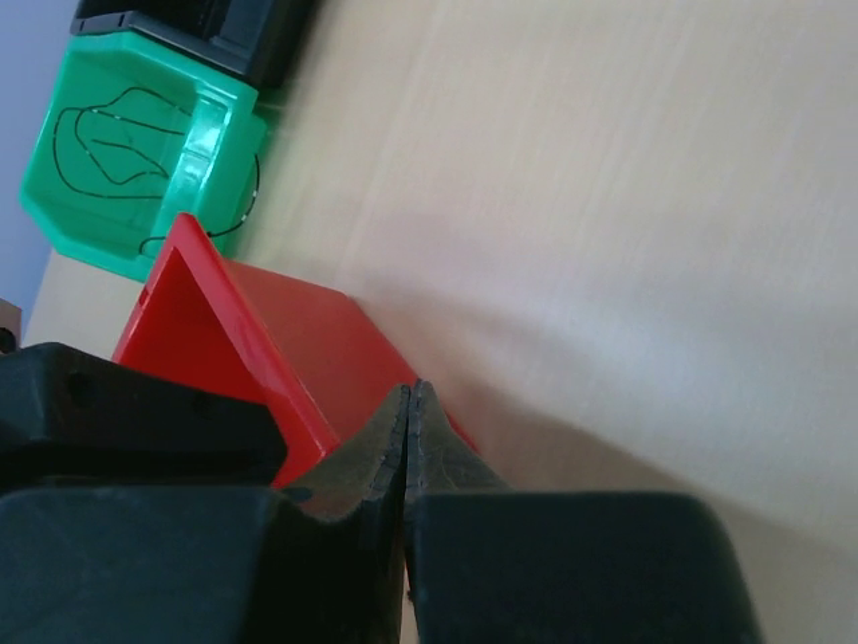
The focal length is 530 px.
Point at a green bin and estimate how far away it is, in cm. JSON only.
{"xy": [150, 137], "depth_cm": 38.4}
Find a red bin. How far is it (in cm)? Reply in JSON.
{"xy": [304, 328], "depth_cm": 17.6}
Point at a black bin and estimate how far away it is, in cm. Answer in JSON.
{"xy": [248, 39], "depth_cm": 26.6}
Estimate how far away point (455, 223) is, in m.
0.20
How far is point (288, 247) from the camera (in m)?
0.27
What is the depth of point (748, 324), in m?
0.13
